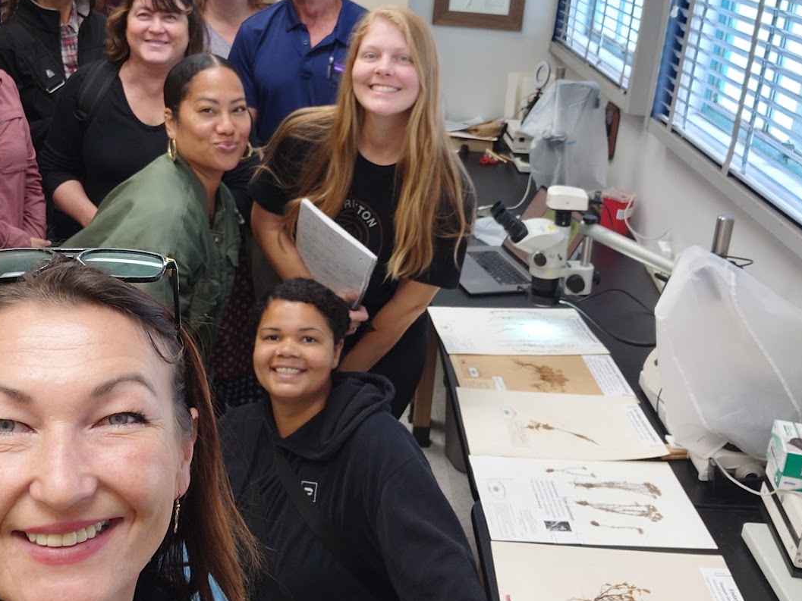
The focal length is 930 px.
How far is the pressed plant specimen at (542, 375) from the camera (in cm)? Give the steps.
Endpoints: (516, 364), (567, 376)
Physical size ≈ 13.4 cm
Apparent size = √((567 - 516)² + (376 - 364)²) = 52 px
Distance from the camera = focal length × physical size / apparent size = 930 × 13.4 / 52 = 239.7 cm
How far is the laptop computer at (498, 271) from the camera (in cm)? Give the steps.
Endpoints: (459, 278), (529, 278)
Physical size ≈ 23.1 cm
Apparent size = 529 - 459 = 70 px
Distance from the camera = focal length × physical size / apparent size = 930 × 23.1 / 70 = 306.9 cm
